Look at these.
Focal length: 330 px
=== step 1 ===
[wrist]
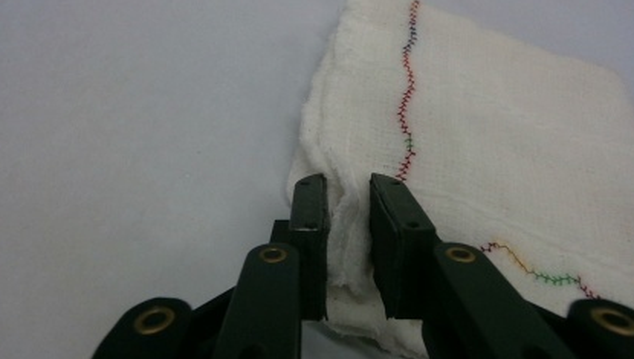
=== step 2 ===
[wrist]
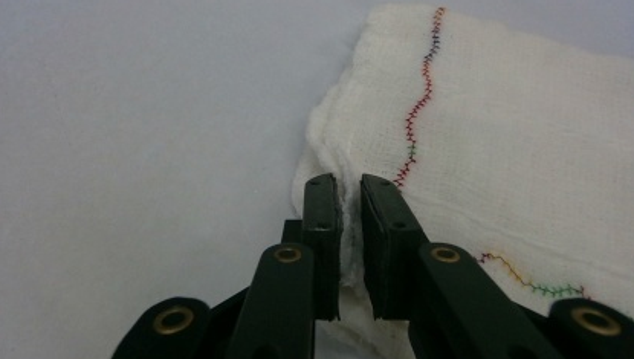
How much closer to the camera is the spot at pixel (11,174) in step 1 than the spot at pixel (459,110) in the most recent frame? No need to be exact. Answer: 1 inch
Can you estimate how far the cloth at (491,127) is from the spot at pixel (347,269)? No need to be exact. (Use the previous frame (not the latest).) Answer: 3 inches
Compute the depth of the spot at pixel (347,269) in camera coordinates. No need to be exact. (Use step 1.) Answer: 3 inches
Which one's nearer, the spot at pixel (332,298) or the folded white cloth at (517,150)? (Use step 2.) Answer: The spot at pixel (332,298)
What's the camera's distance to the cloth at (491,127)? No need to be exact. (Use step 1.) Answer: 5 inches
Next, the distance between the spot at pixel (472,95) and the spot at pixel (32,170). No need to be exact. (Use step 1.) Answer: 6 inches
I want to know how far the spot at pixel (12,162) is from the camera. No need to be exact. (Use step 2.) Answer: 5 inches
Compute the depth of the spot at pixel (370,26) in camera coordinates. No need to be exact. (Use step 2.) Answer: 6 inches
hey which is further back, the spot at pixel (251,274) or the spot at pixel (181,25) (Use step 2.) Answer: The spot at pixel (181,25)
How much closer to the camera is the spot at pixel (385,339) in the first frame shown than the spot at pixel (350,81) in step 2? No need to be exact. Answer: 2 inches
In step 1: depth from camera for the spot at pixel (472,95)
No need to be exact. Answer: 5 inches
